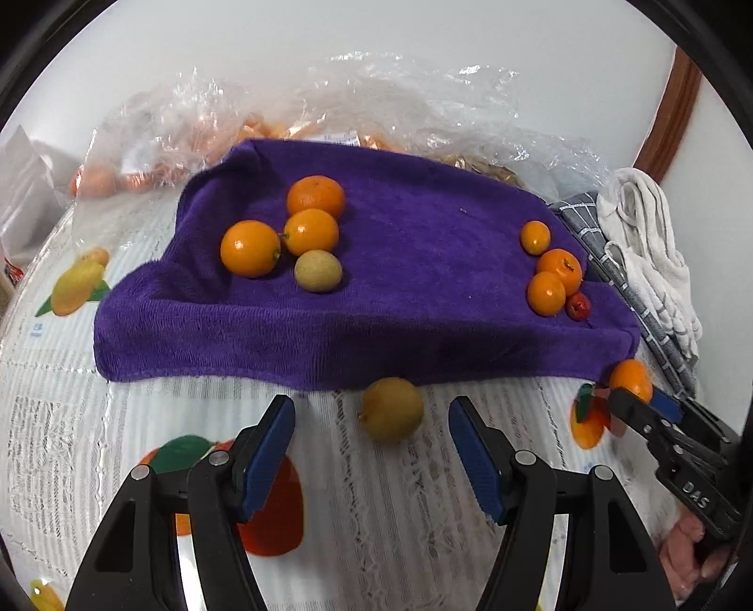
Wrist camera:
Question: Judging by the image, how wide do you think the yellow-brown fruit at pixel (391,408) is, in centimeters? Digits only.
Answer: 2.6

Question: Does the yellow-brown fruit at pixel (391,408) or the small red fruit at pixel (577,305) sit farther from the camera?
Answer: small red fruit

